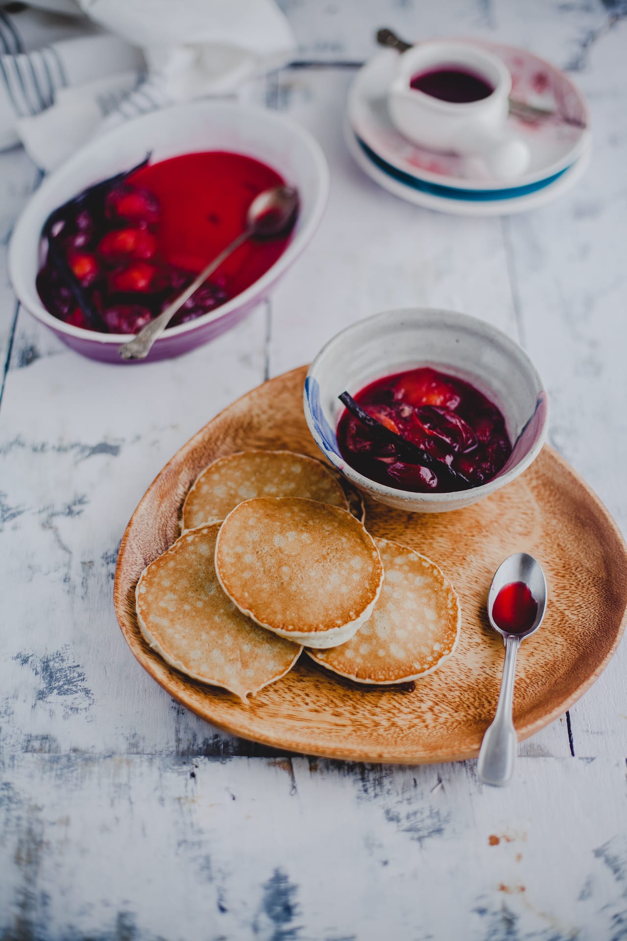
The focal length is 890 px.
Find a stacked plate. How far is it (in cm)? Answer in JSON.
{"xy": [467, 171], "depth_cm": 66.7}
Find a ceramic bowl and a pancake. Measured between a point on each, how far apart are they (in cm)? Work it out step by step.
Ceramic bowl: at (169, 144), depth ≈ 67.6 cm
Pancake: at (205, 621), depth ≈ 49.1 cm
Offset in the image plane ≈ 33.5 cm
Depth offset = 67.6 - 49.1 = 18.5 cm
Total distance = √(offset in the image plane² + depth offset²) = √(33.5² + 18.5²) = 38.3 cm
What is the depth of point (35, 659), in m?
0.53
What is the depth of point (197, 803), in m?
0.48
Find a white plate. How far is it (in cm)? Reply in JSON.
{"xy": [464, 203], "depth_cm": 65.2}
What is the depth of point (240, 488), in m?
0.53
